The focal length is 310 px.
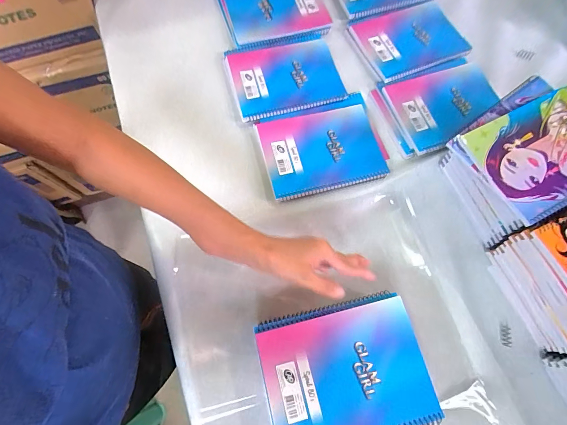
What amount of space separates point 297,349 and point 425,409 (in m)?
0.17

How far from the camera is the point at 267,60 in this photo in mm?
598

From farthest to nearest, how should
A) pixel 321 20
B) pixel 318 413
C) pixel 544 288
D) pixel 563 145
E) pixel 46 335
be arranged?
pixel 321 20, pixel 563 145, pixel 544 288, pixel 318 413, pixel 46 335

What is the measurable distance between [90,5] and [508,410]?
99.7 centimetres

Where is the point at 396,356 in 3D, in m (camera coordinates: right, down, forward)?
(0.143, 0.182, 0.394)

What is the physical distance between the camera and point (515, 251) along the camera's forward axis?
440 mm

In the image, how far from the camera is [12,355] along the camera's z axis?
21.5cm

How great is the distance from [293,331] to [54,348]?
250 millimetres

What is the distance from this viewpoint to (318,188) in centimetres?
51.6

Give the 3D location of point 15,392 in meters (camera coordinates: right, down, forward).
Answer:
(-0.187, 0.126, 0.215)

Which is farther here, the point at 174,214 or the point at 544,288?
the point at 544,288

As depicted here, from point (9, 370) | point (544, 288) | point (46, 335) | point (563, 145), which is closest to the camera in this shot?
point (9, 370)

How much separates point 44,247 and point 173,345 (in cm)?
25.5

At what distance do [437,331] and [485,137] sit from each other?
28.8 cm

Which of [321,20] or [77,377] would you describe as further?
[321,20]

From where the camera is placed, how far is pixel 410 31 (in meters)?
0.65

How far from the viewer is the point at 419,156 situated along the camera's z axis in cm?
55.6

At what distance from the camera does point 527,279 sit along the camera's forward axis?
0.43m

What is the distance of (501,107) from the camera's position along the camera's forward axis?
46.6cm

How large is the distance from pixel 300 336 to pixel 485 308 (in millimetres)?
295

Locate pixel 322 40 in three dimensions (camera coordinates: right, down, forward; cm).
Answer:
(7.4, -33.3, 60.9)

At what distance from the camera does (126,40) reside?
25.77 inches

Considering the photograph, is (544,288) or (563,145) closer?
(544,288)
